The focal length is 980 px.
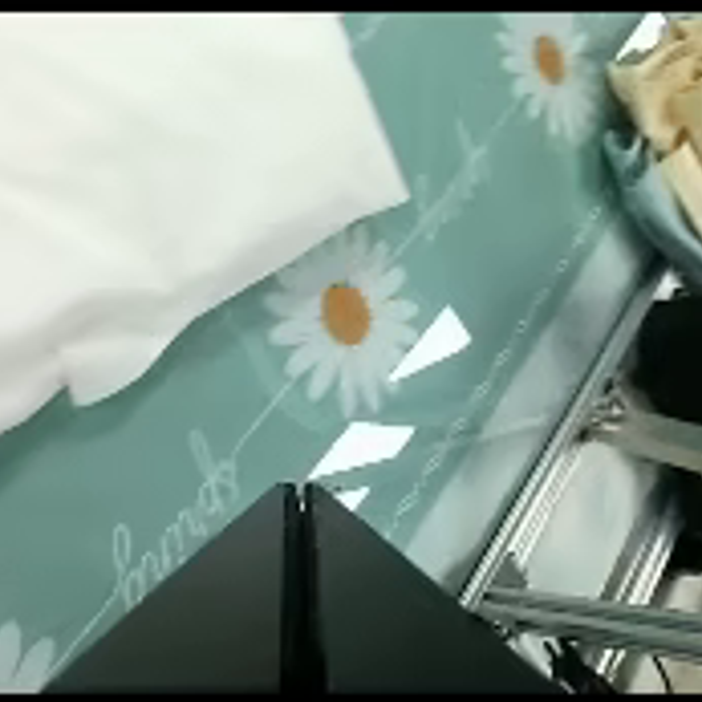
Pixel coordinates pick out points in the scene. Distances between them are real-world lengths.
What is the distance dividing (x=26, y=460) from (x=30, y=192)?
123mm

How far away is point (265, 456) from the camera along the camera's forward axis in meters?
0.514

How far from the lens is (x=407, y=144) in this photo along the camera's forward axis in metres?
0.622

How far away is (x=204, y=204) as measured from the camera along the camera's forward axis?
19.66 inches

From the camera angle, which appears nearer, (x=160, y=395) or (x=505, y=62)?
(x=160, y=395)

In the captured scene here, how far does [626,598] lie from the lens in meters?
0.704

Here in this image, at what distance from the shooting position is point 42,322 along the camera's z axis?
436 millimetres

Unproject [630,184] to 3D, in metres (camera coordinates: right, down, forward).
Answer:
(0.212, -0.127, 0.751)

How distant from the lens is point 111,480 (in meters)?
0.453

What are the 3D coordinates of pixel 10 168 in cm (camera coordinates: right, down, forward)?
(-15.6, -8.4, 44.1)

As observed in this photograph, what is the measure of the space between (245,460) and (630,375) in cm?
35.2

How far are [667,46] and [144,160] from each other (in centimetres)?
47.6

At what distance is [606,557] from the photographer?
0.708 m

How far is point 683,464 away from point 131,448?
0.370 m

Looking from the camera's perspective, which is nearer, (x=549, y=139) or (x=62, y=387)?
(x=62, y=387)

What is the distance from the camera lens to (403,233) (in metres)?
0.608

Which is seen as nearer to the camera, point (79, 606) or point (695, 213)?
point (79, 606)

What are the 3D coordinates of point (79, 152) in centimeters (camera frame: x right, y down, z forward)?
(-13.1, -9.6, 46.5)

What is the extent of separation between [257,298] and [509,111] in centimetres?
27.6

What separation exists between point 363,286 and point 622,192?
11.27 inches

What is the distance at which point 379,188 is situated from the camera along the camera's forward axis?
58.2 cm
